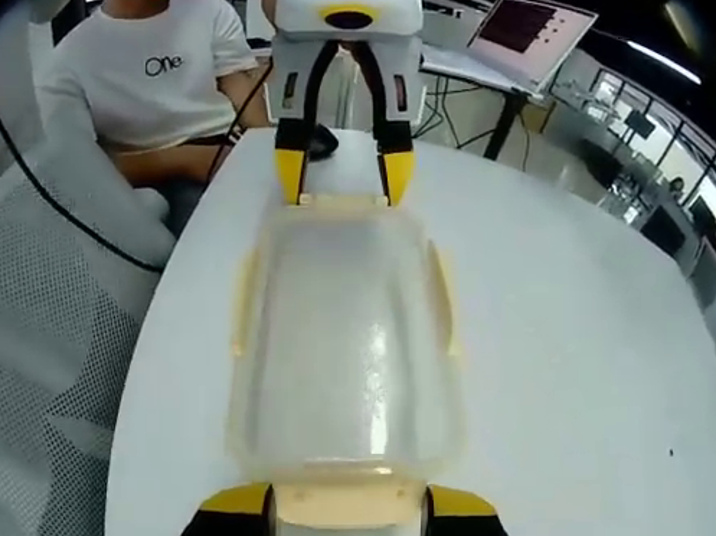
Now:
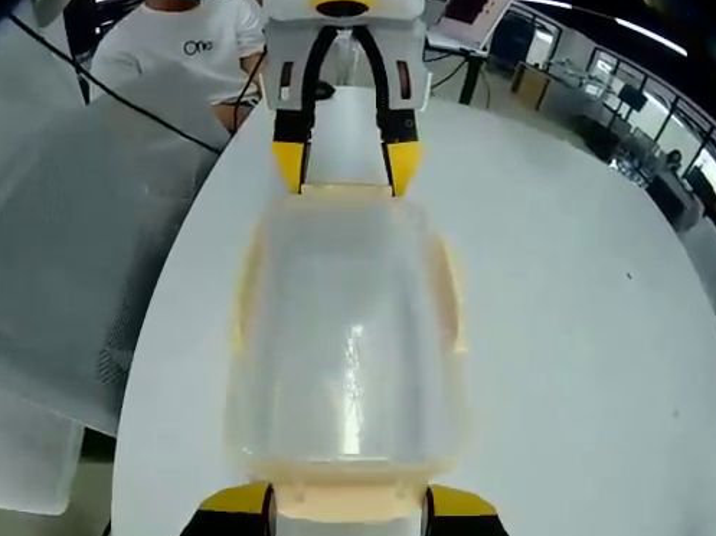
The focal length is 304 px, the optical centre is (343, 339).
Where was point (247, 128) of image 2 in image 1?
[195, 229]
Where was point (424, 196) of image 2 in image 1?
[473, 432]
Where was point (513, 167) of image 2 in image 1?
[579, 305]
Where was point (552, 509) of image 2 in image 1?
out of view
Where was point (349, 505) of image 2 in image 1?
moved
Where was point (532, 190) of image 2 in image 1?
[599, 352]
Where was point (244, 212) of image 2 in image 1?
[188, 480]
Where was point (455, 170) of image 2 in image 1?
[517, 343]
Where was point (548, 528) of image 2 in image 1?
out of view
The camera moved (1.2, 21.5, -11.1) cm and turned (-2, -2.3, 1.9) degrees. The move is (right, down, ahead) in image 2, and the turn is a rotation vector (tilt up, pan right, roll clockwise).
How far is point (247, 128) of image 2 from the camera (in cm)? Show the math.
In image 1: (195, 229)
Lens distortion: too large to triangulate
Depth by eye ≈ 37.3 cm
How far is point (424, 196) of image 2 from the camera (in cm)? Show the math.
In image 1: (473, 432)
Lens distortion: too large to triangulate
Depth by eye ≈ 30.4 cm
